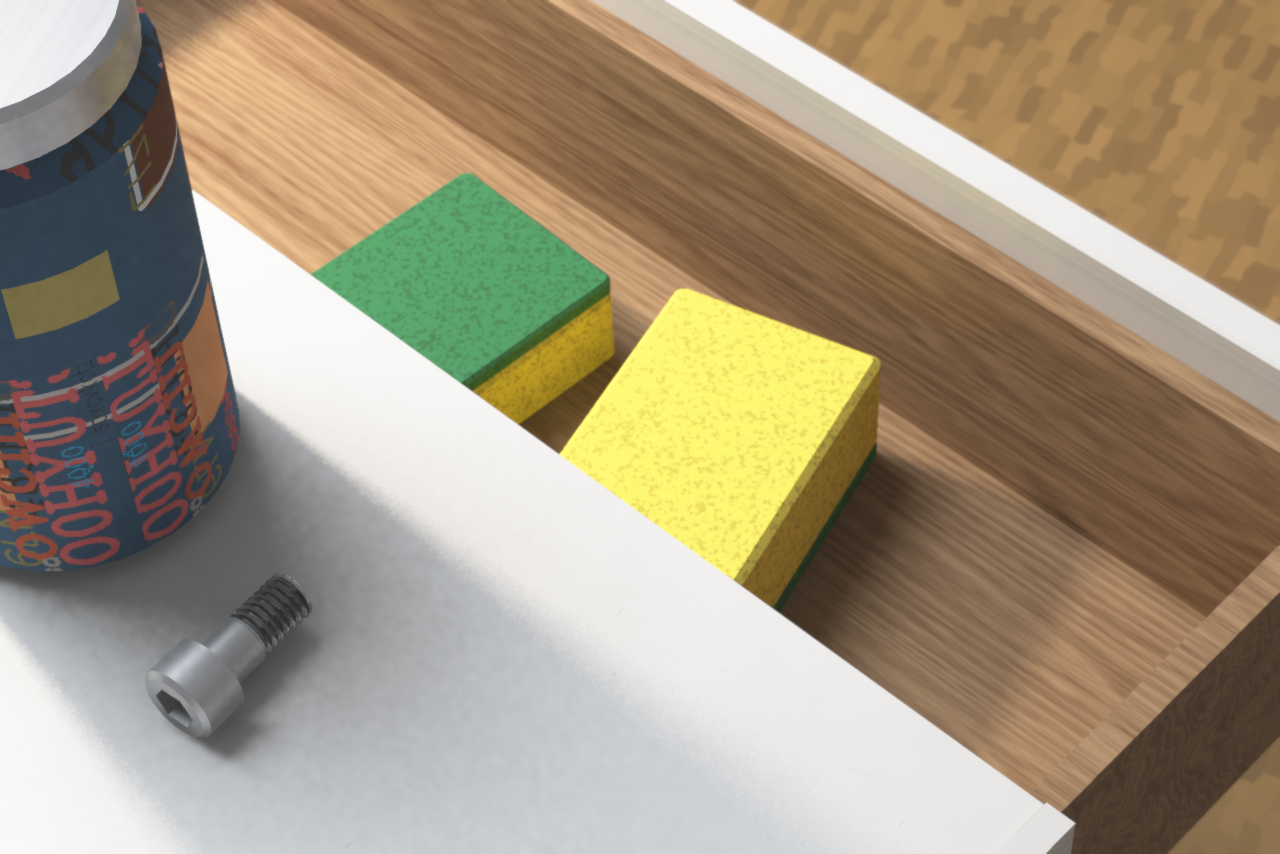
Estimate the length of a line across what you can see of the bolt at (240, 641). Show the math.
Real size ≈ 4.0 cm
Opposite edges: (165, 717), (298, 584)
Size in pixels = √((298 - 165)² + (717 - 584)²) = 188 px
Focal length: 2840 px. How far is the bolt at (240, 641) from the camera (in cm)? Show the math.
Depth = focal length · real size / size in pixels = 2840 · 4.0 / 188 = 60.4 cm
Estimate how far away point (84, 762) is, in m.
0.599
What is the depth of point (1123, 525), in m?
0.742
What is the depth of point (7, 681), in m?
0.613
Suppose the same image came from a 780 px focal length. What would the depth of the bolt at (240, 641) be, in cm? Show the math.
Depth = focal length · real size / size in pixels = 780 · 4.0 / 188 = 16.6 cm
